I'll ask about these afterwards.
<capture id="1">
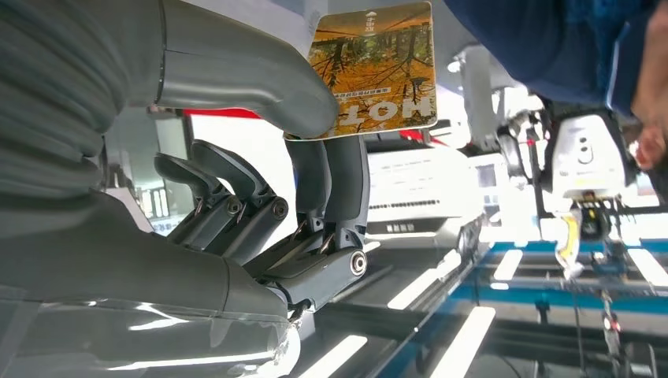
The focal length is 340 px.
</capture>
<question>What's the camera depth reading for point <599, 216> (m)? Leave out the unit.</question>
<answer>1.48</answer>
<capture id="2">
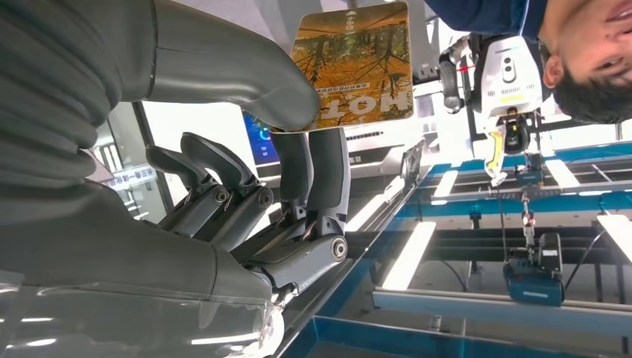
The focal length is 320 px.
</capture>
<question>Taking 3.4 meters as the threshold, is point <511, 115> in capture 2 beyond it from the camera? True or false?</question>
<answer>false</answer>
